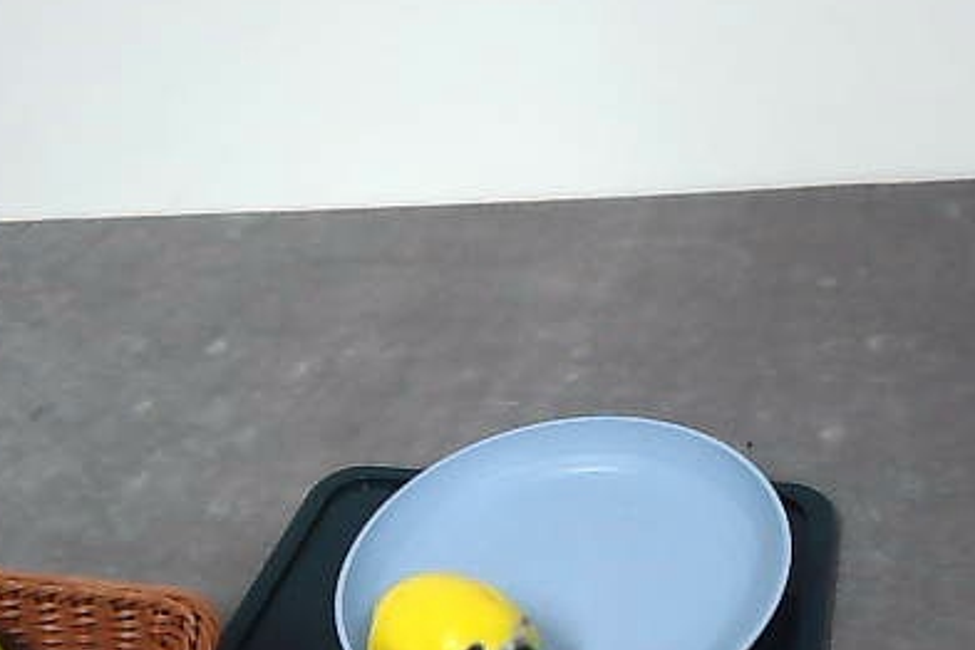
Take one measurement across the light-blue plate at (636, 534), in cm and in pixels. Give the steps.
Actual size ~ 19.2 cm
Opposite edges: (352, 550), (782, 586)
Apparent size = sqrt((782 - 352)**2 + (586 - 550)**2) = 432 px
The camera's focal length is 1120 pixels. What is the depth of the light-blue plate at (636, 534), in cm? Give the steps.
Distance = focal length * actual size / apparent size = 1120 * 19.2 / 432 = 49.8 cm
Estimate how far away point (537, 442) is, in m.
0.55
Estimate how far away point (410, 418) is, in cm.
64.0
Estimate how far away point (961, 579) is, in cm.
47.3
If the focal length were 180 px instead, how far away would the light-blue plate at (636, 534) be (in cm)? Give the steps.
Distance = focal length * actual size / apparent size = 180 * 19.2 / 432 = 8.0 cm
